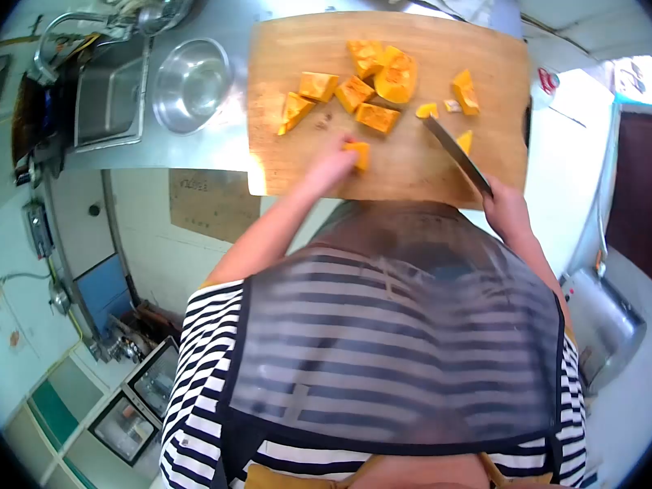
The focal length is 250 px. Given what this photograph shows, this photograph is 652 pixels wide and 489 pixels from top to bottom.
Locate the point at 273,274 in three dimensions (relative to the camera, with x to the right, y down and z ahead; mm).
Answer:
(-42, 24, 201)

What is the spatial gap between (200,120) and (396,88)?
44.9 cm

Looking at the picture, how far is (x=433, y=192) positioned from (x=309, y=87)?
30.8 cm

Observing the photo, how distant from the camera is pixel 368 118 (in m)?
0.388

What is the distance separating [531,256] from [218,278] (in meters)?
0.436

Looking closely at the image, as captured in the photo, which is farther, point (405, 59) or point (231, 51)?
point (231, 51)

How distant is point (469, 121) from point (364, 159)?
0.735 ft

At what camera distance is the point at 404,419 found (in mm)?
114

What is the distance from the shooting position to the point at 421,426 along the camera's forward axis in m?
0.110

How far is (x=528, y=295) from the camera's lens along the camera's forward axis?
0.173 m

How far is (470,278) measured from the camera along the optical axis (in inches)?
7.75

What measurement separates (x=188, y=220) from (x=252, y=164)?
134.1cm

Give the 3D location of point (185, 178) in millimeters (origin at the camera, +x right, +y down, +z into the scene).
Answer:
(-913, -415, 1414)

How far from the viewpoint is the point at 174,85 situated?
437 mm

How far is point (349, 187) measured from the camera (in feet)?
1.559

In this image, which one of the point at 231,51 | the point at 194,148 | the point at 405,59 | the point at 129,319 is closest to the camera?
the point at 405,59

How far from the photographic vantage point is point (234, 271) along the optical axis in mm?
310

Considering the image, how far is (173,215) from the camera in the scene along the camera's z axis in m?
1.592

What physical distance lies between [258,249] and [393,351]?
217 mm

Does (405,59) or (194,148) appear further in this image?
(194,148)

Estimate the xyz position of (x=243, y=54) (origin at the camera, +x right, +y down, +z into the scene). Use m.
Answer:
(-0.186, -0.418, 0.419)

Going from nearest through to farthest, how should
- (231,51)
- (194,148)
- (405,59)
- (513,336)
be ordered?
(513,336) → (405,59) → (231,51) → (194,148)

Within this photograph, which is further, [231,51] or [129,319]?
[129,319]
